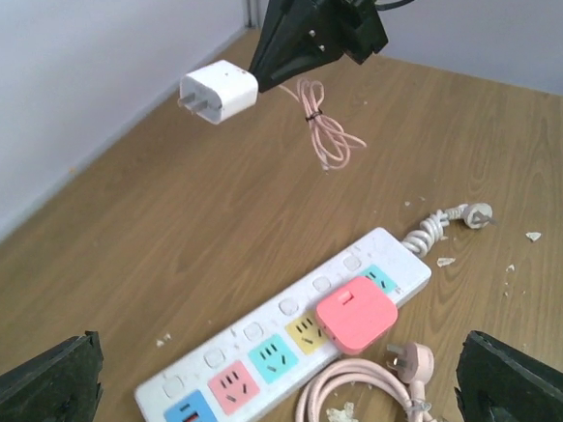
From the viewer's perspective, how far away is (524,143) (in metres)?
0.566

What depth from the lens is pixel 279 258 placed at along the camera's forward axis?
0.439 meters

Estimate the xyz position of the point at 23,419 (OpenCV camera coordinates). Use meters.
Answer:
(-0.046, 0.037, 0.065)

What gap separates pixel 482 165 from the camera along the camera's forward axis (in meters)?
0.537

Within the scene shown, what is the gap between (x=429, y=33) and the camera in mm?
709

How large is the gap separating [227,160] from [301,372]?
0.322 m

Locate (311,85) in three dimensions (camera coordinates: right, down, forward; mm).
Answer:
(28, -116, 355)

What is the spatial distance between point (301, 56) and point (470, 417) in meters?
0.298

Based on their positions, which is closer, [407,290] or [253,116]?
[407,290]

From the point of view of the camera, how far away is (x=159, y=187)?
1.692 ft

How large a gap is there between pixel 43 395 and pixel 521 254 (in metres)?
0.491

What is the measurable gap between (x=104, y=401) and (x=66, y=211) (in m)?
0.262

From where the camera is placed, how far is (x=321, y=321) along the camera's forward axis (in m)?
0.340

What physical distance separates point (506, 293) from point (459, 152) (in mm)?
230

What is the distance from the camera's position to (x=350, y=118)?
60.9 centimetres

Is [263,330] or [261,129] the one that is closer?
[263,330]

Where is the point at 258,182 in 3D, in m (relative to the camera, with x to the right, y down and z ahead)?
(-0.031, -0.039, 0.520)

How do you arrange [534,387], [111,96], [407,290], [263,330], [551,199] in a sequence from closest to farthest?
[534,387]
[263,330]
[407,290]
[551,199]
[111,96]

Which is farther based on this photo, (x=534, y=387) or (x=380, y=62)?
(x=380, y=62)

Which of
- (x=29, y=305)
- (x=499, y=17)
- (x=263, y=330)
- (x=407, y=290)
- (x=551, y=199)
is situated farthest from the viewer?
(x=499, y=17)

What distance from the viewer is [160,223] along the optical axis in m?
0.475

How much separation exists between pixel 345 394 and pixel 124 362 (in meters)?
0.215

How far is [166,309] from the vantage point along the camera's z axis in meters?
0.399
